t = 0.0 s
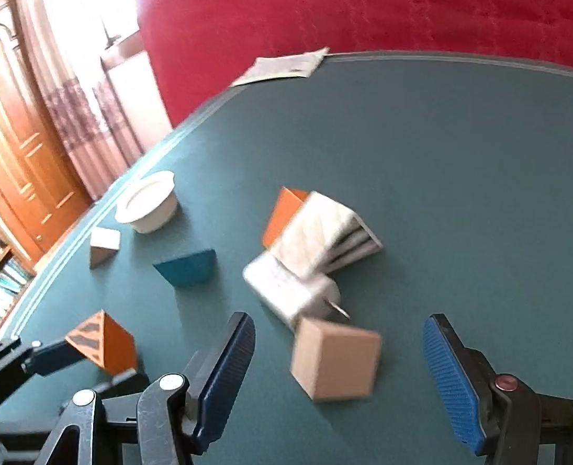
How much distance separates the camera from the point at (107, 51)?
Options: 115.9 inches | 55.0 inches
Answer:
55.0 inches
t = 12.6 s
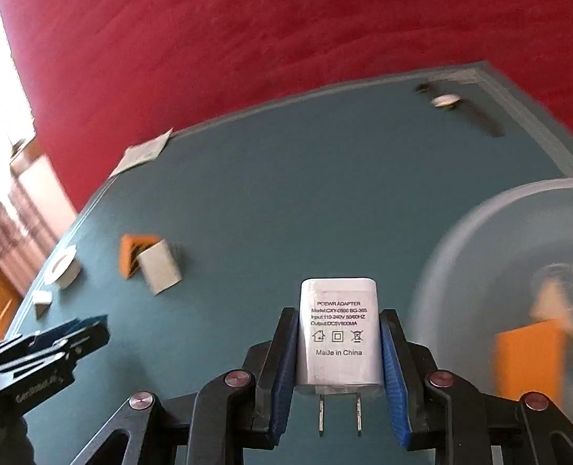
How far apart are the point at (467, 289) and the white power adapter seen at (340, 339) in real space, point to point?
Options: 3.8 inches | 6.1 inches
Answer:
3.8 inches
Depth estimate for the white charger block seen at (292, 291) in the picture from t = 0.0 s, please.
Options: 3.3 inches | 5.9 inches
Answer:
5.9 inches
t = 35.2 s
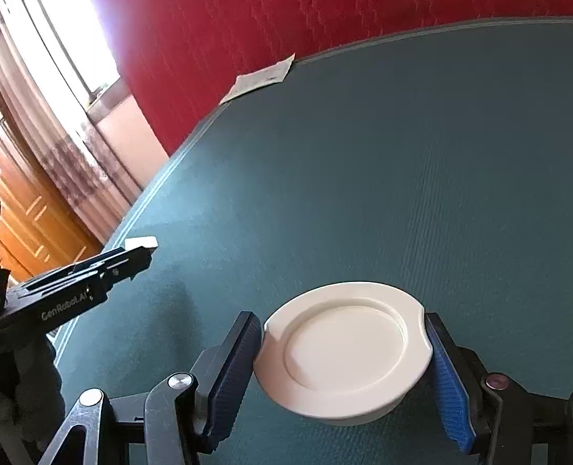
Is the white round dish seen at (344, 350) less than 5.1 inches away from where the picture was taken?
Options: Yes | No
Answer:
Yes
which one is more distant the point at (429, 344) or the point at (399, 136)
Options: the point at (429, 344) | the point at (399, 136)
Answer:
the point at (399, 136)
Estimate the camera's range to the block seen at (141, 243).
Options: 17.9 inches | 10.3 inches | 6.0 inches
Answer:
10.3 inches
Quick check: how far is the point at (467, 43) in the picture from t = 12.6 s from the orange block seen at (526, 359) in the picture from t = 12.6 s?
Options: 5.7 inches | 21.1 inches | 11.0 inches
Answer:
21.1 inches
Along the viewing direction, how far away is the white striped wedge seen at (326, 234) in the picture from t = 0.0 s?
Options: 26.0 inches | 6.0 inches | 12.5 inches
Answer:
6.0 inches
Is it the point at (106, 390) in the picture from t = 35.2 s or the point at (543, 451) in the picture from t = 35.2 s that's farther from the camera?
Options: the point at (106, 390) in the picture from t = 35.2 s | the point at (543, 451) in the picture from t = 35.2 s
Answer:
the point at (106, 390) in the picture from t = 35.2 s
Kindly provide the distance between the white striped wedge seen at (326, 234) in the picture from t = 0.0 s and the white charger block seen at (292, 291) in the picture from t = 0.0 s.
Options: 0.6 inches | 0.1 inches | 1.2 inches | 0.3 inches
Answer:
1.2 inches
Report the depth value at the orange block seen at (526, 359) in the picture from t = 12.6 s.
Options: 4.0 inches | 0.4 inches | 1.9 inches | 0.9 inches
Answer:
4.0 inches
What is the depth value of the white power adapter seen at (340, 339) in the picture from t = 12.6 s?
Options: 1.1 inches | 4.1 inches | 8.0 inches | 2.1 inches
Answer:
4.1 inches
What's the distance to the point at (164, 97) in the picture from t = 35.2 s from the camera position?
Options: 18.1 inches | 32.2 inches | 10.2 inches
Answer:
32.2 inches
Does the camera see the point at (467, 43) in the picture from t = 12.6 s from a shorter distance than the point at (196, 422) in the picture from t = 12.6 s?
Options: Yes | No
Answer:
No
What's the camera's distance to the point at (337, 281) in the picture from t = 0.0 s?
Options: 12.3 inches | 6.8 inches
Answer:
6.8 inches
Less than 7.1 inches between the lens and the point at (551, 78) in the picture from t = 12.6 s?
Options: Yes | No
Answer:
No
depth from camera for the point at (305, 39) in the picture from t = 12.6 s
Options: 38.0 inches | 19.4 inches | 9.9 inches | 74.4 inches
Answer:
19.4 inches
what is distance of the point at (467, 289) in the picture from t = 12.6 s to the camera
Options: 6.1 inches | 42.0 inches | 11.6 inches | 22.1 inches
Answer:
6.1 inches
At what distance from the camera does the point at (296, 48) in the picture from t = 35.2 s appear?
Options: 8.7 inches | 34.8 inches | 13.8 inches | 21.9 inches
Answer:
21.9 inches
